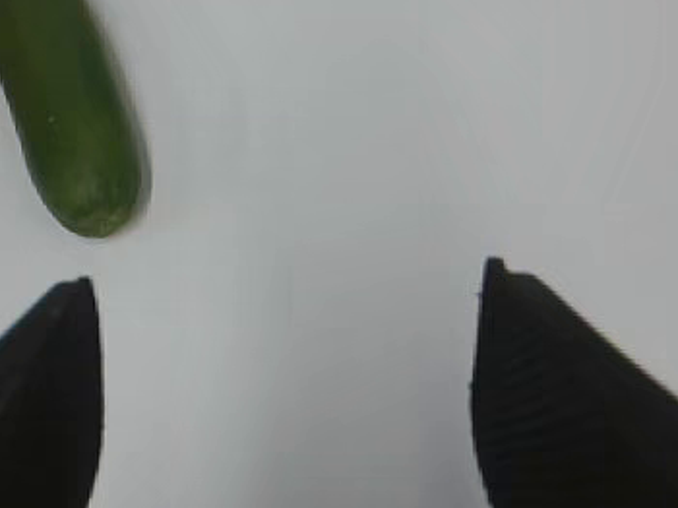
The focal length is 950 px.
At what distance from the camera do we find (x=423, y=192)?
385 mm

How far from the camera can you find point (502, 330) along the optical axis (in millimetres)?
110

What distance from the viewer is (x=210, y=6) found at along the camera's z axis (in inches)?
16.89

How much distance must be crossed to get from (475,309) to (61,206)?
6.21 inches

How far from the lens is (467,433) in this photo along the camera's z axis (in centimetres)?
34.0

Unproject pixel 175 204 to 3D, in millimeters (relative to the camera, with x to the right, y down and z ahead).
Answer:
(-65, -20, 378)

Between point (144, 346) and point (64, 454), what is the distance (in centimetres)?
25.1

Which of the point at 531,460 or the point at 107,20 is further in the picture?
the point at 107,20

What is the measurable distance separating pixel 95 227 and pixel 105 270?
0.068 feet

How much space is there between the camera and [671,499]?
2.99 inches

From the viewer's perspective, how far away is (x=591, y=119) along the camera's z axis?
0.406 meters

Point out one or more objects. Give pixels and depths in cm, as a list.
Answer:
- cucumber (53, 72): 35.8 cm

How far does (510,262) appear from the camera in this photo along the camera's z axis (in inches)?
14.63

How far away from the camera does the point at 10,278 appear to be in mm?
361

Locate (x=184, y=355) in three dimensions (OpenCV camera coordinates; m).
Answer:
(-0.056, 0.036, 0.349)

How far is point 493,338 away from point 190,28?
33.9 centimetres

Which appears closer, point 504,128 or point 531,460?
point 531,460
